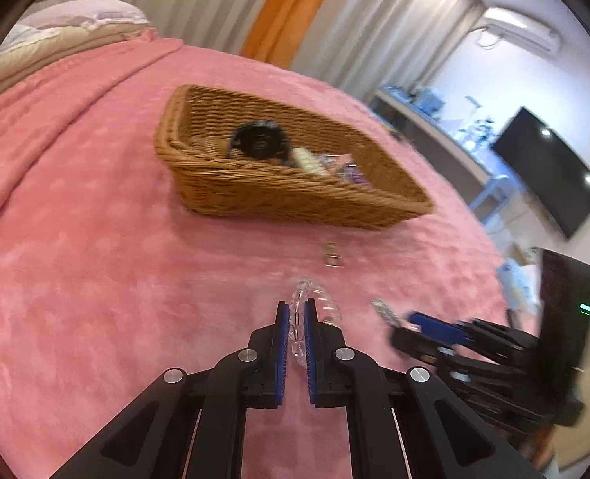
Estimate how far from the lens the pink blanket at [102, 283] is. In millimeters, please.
104 millimeters
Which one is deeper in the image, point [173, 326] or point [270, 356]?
point [173, 326]
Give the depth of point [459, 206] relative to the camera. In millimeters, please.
642 millimeters
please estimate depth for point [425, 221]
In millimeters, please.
369 millimeters
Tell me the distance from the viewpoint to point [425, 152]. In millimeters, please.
1773 millimeters
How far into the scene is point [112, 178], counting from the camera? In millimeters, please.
155 millimeters
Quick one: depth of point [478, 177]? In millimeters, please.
1102 millimeters
